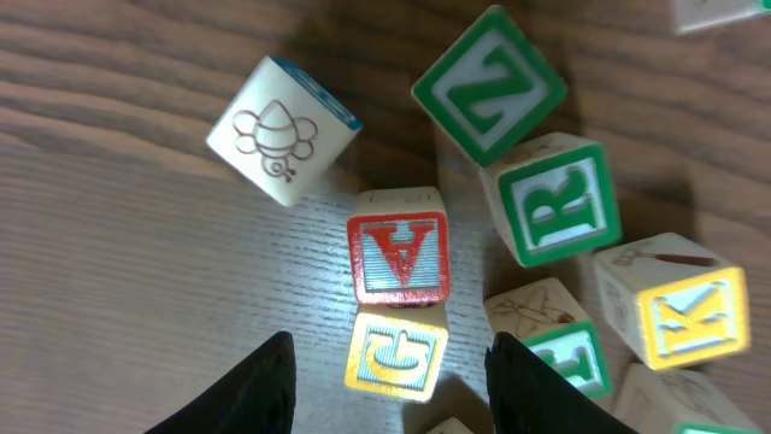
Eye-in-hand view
If the robot picked up the small cube seen at (400, 335), which horizontal direction would it need to carry it to reach the wooden block seen at (672, 289)?
=> Right
Based on the image, is the small cube seen at (400, 335) less than 0.055m across? (yes/no)
=> Yes
